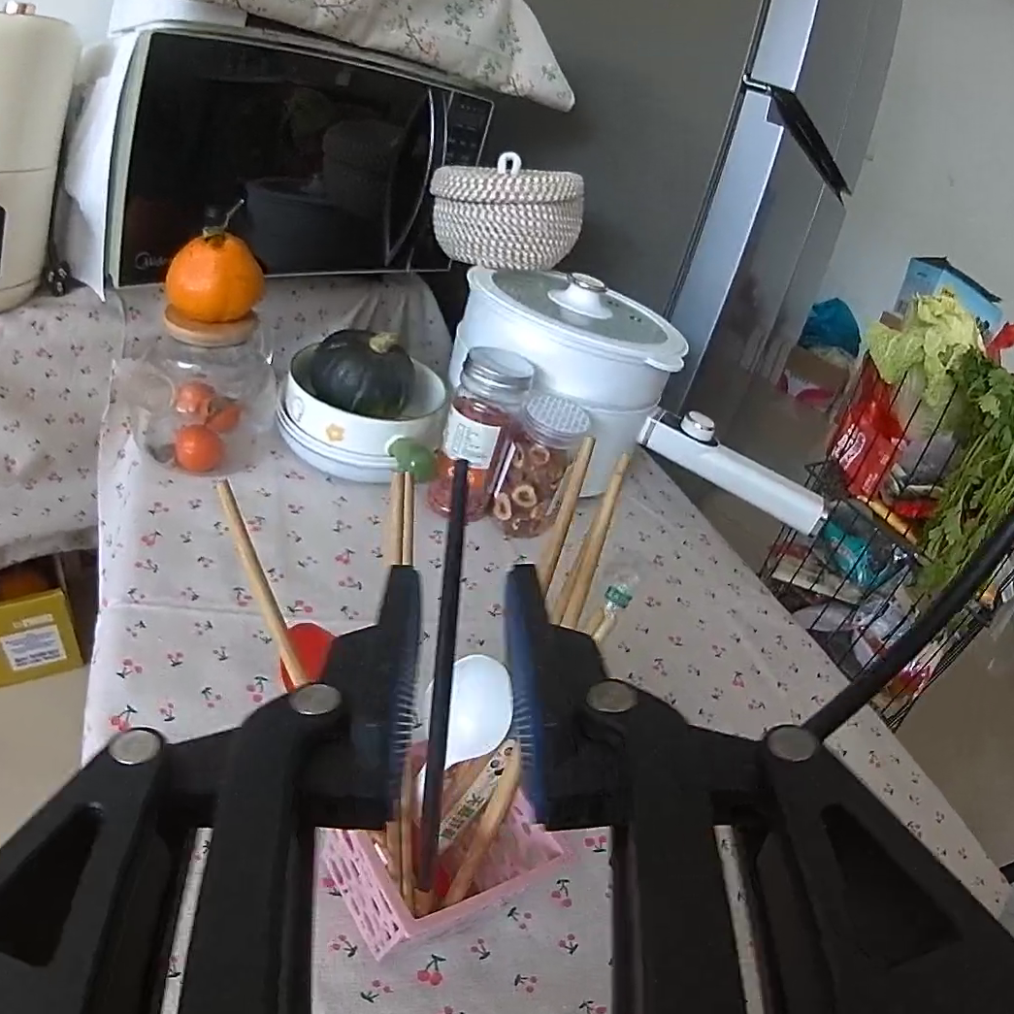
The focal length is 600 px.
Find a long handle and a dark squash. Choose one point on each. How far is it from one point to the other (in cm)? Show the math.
Long handle: at (741, 473), depth ≈ 54.6 cm
Dark squash: at (367, 399), depth ≈ 52.3 cm
Offset across the image ≈ 36.8 cm
Depth offset = 54.6 − 52.3 = 2.3 cm
Straight-line distance = √(offset across the image² + depth offset²) = √(36.8² + 2.3²) = 36.9 cm
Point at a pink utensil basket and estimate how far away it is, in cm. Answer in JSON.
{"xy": [454, 894], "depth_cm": 16.8}
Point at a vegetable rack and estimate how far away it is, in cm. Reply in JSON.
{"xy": [949, 447], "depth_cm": 47.1}
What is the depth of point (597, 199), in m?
0.821
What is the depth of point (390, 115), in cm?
60.2
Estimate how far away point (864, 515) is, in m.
0.565
